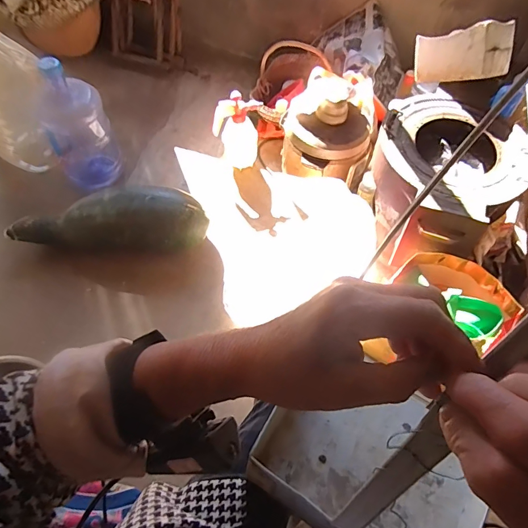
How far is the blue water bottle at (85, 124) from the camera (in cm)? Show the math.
Edge pixels: (51, 57), (99, 189)
Physical span ≈ 44.1 cm
Span in pixels = √((99 − 51)² + (189 − 57)²) = 140 px
Focal length ≈ 400 px
Depth = focal length × physical span / span in pixels = 400 × 44.1 / 140 = 126.0 cm
